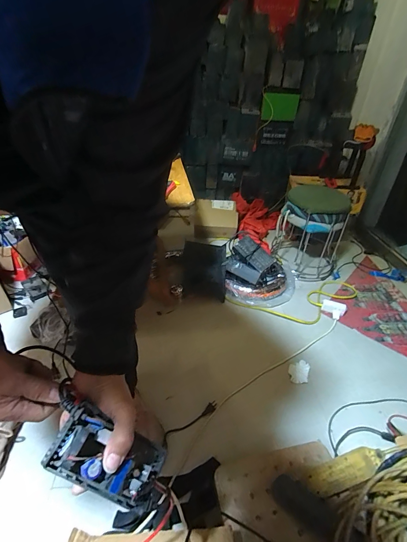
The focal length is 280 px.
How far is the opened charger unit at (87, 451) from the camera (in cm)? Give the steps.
Edge pixels: (59, 431), (156, 477)
True size ≈ 12.5 cm
Apparent size = √((156 − 59)² + (477 − 431)²) = 107 px
Distance = focal length × true size / apparent size = 280 × 12.5 / 107 = 32.7 cm
